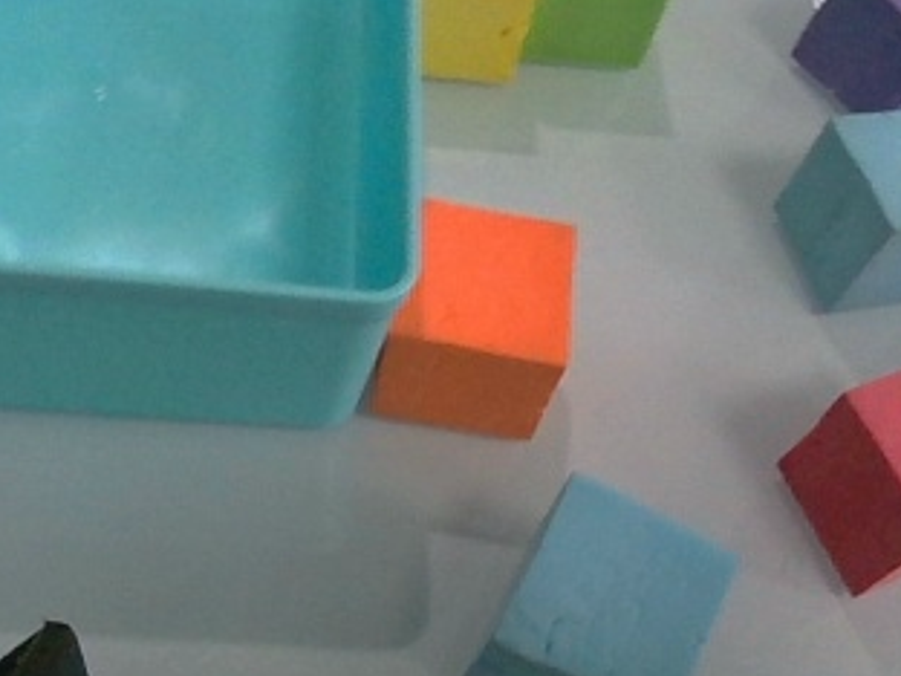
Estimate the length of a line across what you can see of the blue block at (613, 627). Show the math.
Physical size ~ 5.6 cm
Endpoints: (521, 580), (693, 669)
Size in the image = sqrt((693 - 521)**2 + (669 - 580)**2) = 194 px
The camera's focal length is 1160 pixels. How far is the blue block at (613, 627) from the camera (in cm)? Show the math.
Distance from the camera = focal length * physical size / size in the image = 1160 * 5.6 / 194 = 33.5 cm
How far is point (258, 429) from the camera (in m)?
0.415
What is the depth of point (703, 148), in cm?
51.6
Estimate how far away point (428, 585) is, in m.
0.399
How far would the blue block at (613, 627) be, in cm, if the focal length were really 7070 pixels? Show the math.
Distance from the camera = focal length * physical size / size in the image = 7070 * 5.6 / 194 = 204.1 cm
